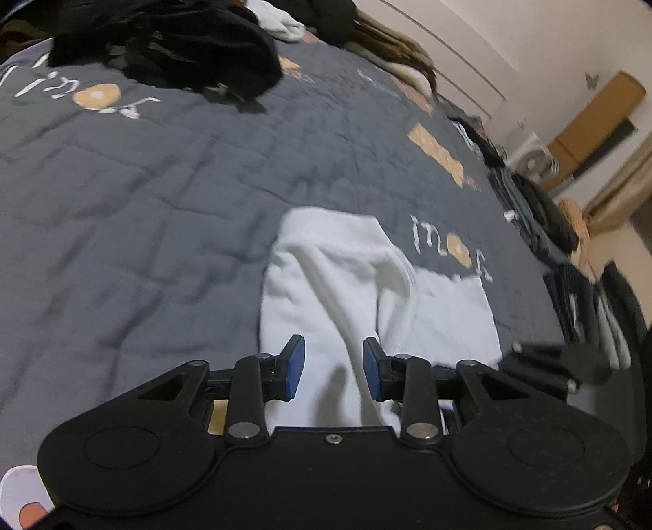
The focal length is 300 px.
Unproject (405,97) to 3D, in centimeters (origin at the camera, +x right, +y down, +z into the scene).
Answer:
(25.7, -62.1, 96.0)

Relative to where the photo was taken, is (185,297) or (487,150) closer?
(185,297)

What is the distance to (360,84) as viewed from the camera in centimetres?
74.6

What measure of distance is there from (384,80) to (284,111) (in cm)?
74.8

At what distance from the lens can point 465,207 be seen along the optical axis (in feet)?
1.983

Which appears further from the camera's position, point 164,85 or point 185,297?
point 164,85

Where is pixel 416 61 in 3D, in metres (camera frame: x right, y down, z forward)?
(0.388, -0.980, 1.161)

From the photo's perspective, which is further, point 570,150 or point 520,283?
point 570,150

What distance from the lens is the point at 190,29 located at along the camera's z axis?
0.845ft

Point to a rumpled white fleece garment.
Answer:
(346, 285)

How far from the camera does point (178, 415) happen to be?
0.060m

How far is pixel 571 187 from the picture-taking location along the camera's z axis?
1544 millimetres

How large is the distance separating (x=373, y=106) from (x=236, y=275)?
0.636m

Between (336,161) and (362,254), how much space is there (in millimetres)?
232

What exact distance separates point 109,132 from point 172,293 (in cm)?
19.2

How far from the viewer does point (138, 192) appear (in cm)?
20.9

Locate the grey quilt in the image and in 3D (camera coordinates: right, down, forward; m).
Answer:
(143, 196), at (-0.157, -0.059, 0.210)

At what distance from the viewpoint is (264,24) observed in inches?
23.50

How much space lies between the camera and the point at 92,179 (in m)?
0.187
